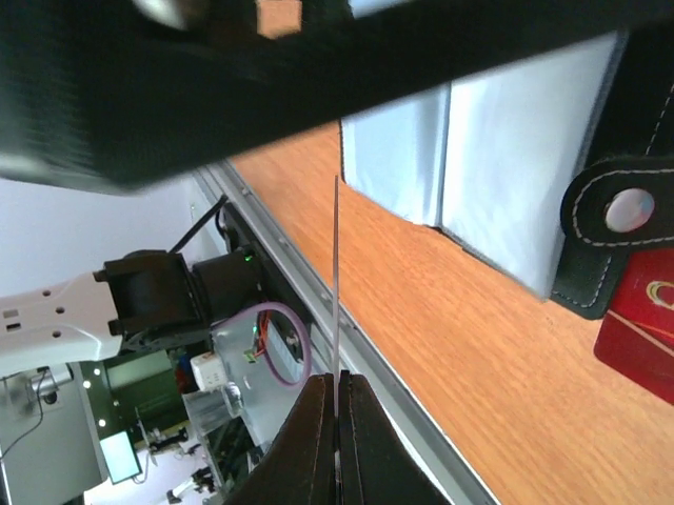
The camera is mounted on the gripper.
### Which is closer: the spot at pixel column 475, row 241, the spot at pixel column 19, row 221?
the spot at pixel column 475, row 241

### The spot at pixel column 357, row 319 is how far from the camera?
288 mm

### depth from camera for the spot at pixel column 536, row 415
171 mm

### The spot at pixel column 428, row 91 is it farther from camera than the spot at pixel column 447, row 288?
no

### Kindly provide the distance between the spot at pixel column 475, row 241 and the spot at pixel column 127, row 399.
3768 mm

### Checking: how far is the spot at pixel column 127, row 399 from my camera right now?
3296 mm

